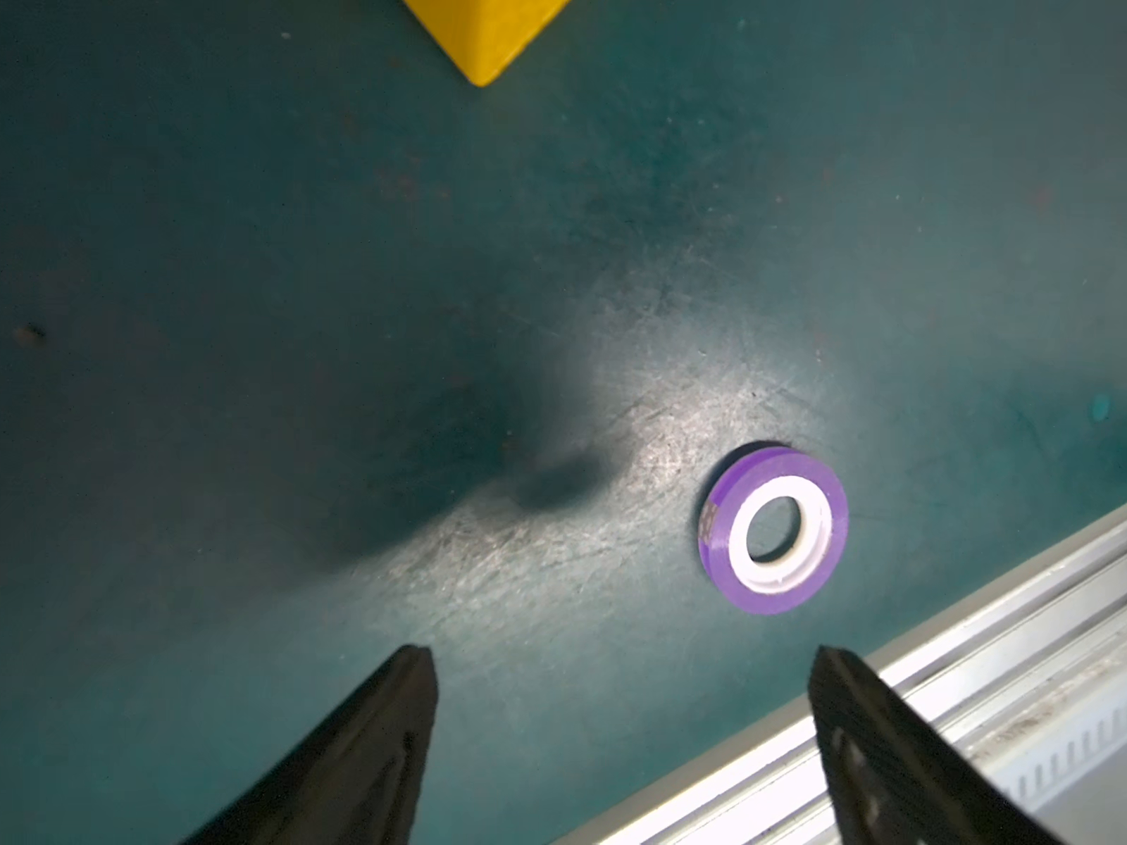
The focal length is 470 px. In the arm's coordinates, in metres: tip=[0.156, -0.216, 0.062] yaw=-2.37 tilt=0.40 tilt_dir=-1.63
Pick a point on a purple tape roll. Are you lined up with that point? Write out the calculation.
Purple tape roll: pixel (766, 588)
Spot straight below the gripper: (577, 553)
Gap right in the image ≈ 0.063 m
Gap up in the image ≈ -0.018 m
Image right, in the arm's axes = (cos(yaw), sin(yaw)) = (cos(-2.37), sin(-2.37)) = (-0.717, -0.697)
Image up, in the arm's axes = (-sin(yaw), cos(yaw)) = (0.697, -0.717)
Move = gap right * image right + gap up * image up = 0.063 * (-0.717, -0.697) + (-0.018) * (0.697, -0.717) = (-0.058, -0.031) m
Goal = tip + move = (0.156, -0.216) + (-0.058, -0.031) = (0.098, -0.247) m
Length of the move = sqrt((-0.058)^2 + (-0.031)^2) = 0.066 m
Lined up (within 0.02 m)? 0.066 >= 0.02, so no
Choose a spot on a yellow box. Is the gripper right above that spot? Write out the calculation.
Yellow box: pixel (484, 33)
Spot straight below the gripper: (577, 553)
Gap right in the image ≈ -0.020 m
Gap up in the image ≈ 0.120 m
Image right, in the arm's axes = (cos(yaw), sin(yaw)) = (cos(-2.37), sin(-2.37)) = (-0.717, -0.697)
Image up, in the arm's axes = (-sin(yaw), cos(yaw)) = (0.697, -0.717)
Move = gap right * image right + gap up * image up = -0.020 * (-0.717, -0.697) + 0.120 * (0.697, -0.717) = (0.098, -0.072) m
Goal = tip + move = (0.156, -0.216) + (0.098, -0.072) = (0.254, -0.288) m
Length of the move = sqrt(0.098^2 + (-0.072)^2) = 0.122 m
Lined up (within 0.02 m)? 0.122 >= 0.02, so no
